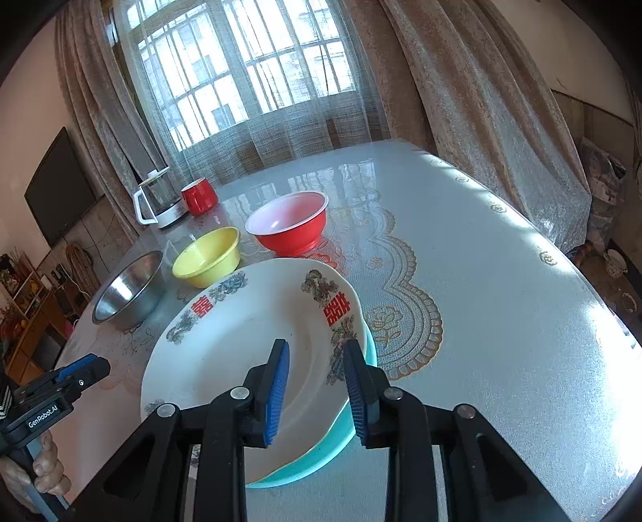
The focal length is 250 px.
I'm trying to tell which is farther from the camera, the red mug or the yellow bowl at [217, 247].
the red mug
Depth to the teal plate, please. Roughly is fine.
approx. 5 in
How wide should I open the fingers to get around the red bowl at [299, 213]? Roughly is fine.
approx. 4 in
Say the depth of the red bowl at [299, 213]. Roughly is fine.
approx. 14 in
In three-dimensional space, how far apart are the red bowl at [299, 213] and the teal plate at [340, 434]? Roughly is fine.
approx. 12 in
